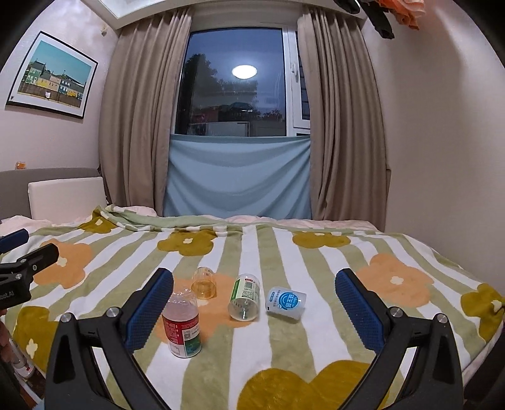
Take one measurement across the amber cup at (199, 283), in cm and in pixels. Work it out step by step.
Actual span ≈ 6.1 cm
Edges: (191, 285), (215, 282)
Span in the image = √((215 − 191)² + (285 − 282)²) = 24 px
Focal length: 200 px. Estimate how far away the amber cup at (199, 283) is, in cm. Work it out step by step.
Depth = focal length × actual span ÷ span in the image = 200 × 6.1 ÷ 24 = 50.8 cm
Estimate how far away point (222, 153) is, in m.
1.31
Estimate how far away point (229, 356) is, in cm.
27.0
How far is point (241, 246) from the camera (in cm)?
76.8
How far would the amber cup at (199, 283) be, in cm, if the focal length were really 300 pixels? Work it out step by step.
Depth = focal length × actual span ÷ span in the image = 300 × 6.1 ÷ 24 = 76.2 cm
